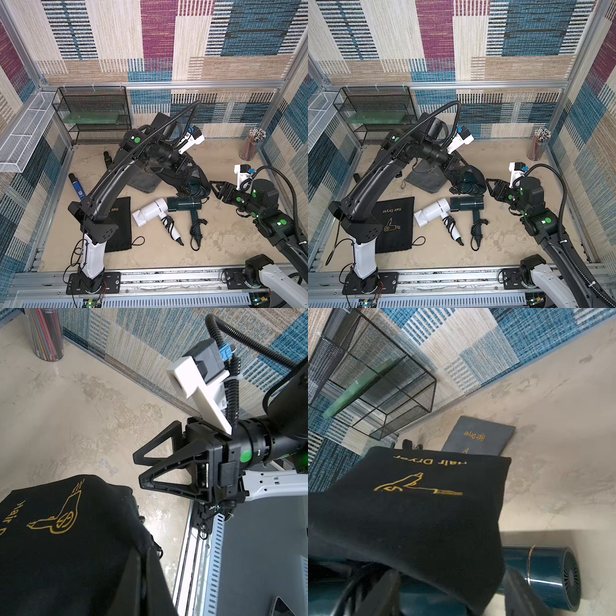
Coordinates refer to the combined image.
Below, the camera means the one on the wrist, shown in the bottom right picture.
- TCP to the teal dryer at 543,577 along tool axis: 4.1 inches
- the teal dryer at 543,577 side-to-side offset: right: 4.3 inches
